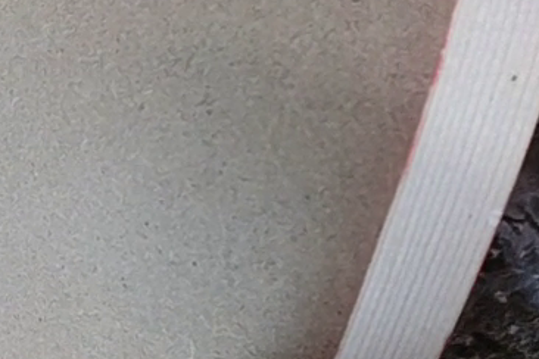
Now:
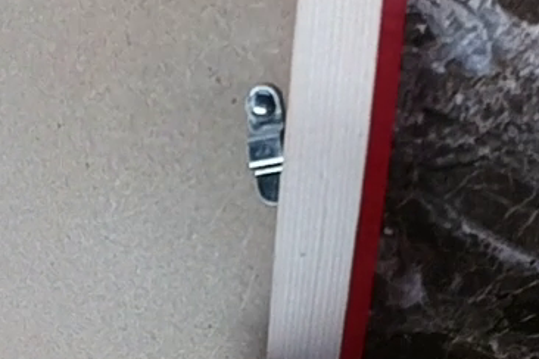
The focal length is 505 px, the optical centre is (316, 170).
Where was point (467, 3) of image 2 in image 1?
out of view
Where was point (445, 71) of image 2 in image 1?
[507, 301]
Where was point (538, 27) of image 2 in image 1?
out of view
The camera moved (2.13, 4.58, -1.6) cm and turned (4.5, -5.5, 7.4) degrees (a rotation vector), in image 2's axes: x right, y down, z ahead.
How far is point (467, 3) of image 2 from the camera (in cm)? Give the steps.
Match in image 1: out of view, so can't triangulate
Depth ≈ 9.4 cm
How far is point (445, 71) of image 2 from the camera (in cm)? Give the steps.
Match in image 1: (507, 301)
Lens distortion: too large to triangulate
Depth ≈ 9.8 cm
